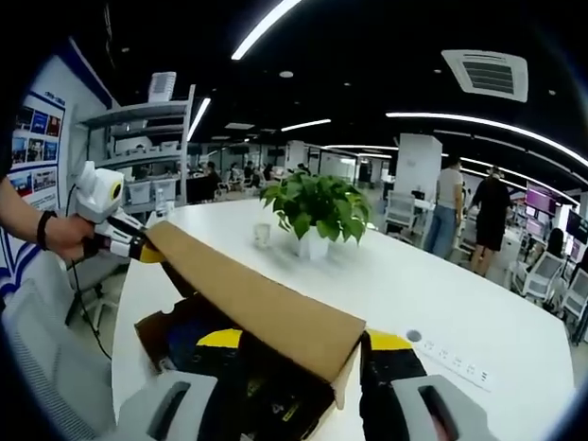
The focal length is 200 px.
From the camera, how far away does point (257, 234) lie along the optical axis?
76.0cm

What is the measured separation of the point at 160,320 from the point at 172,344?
4.7 cm

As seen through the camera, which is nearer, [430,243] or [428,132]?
[430,243]

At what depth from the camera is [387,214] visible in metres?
3.038

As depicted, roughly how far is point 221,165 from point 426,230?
576.9 cm

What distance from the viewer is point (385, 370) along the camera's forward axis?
2.29 inches

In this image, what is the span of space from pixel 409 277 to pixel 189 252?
0.670 metres

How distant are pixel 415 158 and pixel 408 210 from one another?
2851mm

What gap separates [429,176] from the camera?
4.380 m

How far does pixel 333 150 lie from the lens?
582.3 centimetres

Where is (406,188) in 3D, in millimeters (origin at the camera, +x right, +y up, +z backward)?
(3064, 929, -4865)

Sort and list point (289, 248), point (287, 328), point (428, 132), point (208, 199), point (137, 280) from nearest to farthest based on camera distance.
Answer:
point (287, 328), point (137, 280), point (289, 248), point (208, 199), point (428, 132)

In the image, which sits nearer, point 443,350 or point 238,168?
point 443,350

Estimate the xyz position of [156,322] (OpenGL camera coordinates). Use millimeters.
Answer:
(-234, -163, -245)

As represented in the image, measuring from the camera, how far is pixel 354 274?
60.3 cm

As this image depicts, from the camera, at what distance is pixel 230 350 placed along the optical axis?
0.073 meters

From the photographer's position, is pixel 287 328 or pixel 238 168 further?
pixel 238 168

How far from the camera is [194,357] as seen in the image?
6.5cm

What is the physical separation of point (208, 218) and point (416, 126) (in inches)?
213.55

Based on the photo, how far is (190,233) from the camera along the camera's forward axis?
0.872m

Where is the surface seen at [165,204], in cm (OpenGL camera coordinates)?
(-73.5, 10.4, -98.0)

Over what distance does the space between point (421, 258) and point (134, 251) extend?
957mm

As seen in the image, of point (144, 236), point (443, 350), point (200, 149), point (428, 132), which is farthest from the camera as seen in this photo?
point (200, 149)
